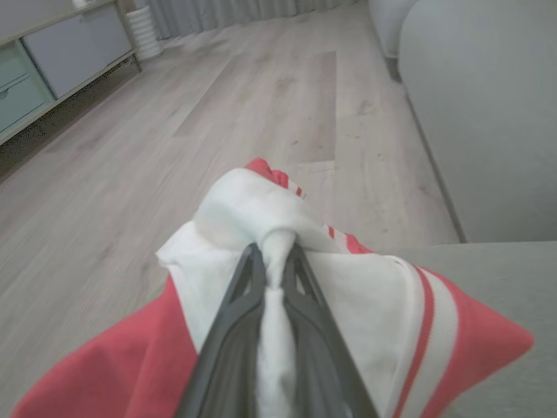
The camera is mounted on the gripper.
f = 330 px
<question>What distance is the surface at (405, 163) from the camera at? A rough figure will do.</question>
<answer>About 100 centimeters.</answer>
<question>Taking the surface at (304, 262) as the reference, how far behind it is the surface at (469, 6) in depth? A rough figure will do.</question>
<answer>About 78 centimeters.</answer>
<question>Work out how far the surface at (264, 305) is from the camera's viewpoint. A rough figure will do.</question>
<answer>About 8 centimeters.</answer>
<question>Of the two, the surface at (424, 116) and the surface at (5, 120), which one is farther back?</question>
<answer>The surface at (5, 120).</answer>
